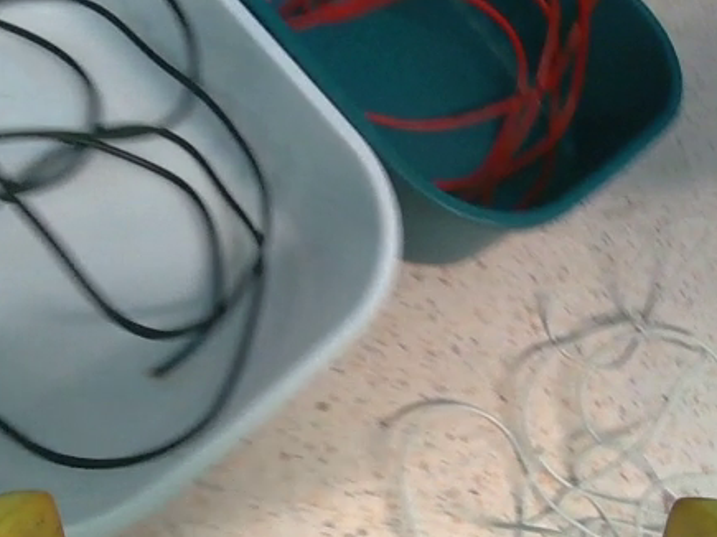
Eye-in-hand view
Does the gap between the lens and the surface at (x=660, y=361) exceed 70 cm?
No.

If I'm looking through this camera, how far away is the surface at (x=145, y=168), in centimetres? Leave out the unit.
24.7

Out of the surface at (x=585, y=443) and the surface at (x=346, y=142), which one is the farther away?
surface at (x=585, y=443)

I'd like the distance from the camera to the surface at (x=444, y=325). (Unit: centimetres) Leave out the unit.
26.6

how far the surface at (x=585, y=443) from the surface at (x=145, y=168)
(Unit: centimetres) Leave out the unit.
20.9

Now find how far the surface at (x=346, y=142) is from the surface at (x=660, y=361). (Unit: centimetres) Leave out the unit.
18.8

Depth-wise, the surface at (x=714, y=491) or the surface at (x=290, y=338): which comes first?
surface at (x=290, y=338)

